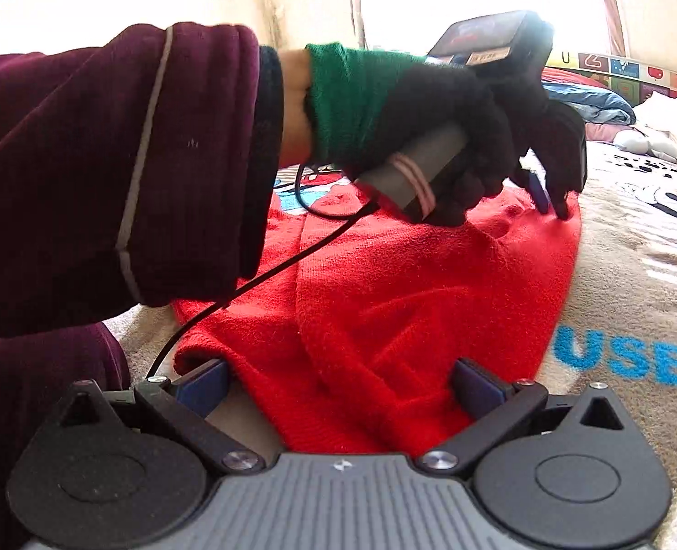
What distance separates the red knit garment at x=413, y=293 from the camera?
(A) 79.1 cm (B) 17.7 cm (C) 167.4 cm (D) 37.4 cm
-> B
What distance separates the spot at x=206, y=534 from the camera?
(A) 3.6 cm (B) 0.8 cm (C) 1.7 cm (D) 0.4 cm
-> A
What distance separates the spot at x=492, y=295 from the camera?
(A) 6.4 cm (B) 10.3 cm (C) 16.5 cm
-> C
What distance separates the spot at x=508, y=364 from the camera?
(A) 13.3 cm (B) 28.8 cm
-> A
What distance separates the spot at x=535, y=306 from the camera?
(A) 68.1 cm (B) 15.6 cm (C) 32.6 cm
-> B
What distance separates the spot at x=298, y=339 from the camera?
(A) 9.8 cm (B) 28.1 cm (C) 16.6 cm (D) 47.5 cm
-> C
